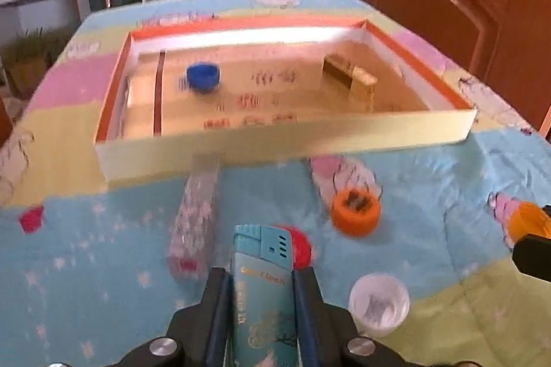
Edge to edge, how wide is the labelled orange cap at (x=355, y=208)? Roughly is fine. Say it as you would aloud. thirty millimetres
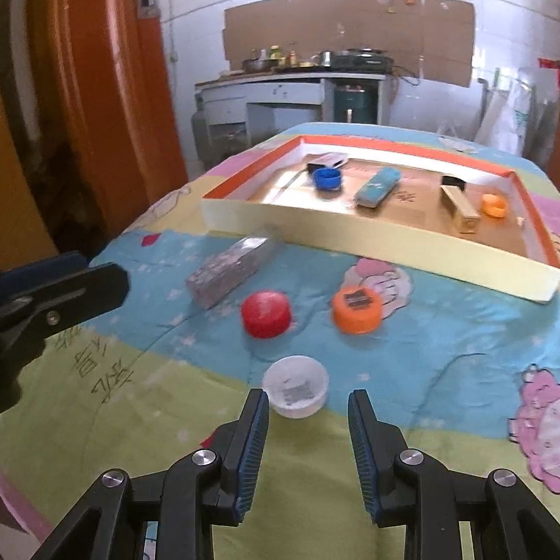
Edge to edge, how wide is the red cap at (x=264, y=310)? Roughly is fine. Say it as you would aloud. twenty-nine millimetres
